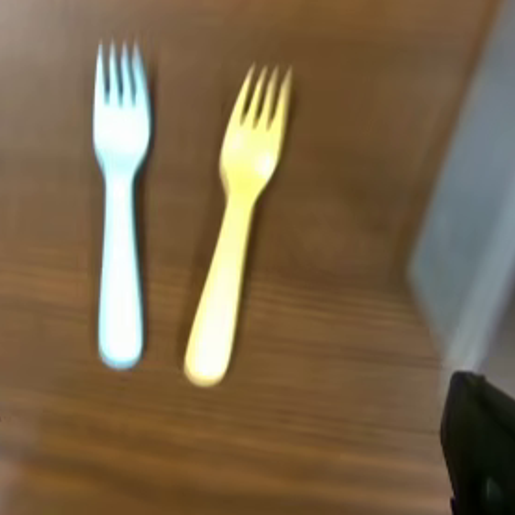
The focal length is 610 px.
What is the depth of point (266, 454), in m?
0.330
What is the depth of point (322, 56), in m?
0.267
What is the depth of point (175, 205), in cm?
28.9
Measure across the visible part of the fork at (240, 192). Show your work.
Real span ≈ 16.2 cm
Opposite edges: (194, 384), (269, 77)
Apparent span = √((269 − 194)² + (384 − 77)²) = 316 px
